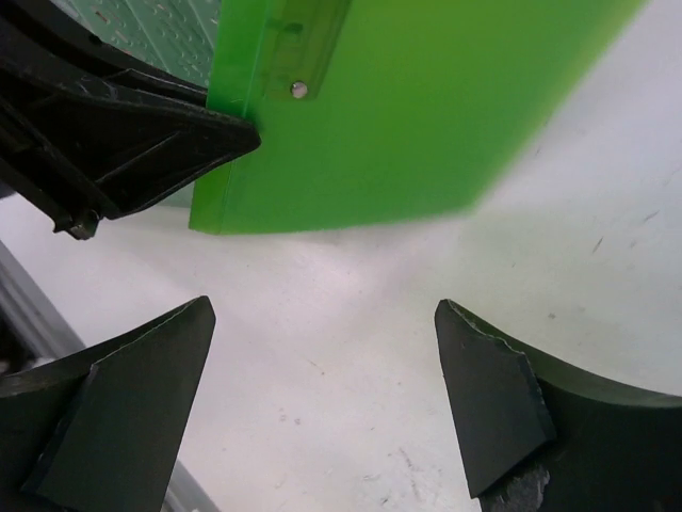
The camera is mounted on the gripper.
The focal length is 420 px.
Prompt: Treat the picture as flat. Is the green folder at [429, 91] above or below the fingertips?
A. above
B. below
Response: A

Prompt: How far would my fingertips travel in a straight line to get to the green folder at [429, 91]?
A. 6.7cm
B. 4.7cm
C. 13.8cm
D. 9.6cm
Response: C

